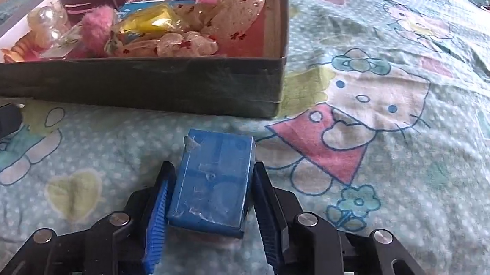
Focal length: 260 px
(1) how far away is the blue box from the camera in this shot
Solution: ~4.2 in
(2) how far away is the pink pompom seen at [96, 23] from the camera in this shot
Solution: ~6.9 in
(3) How much is the width of the blue box?
Solution: ~1.2 in
(4) Using depth, how far is the blue box seen at [216, 168] from the pink pompom seen at [96, 23]?
Solution: ~5.6 in
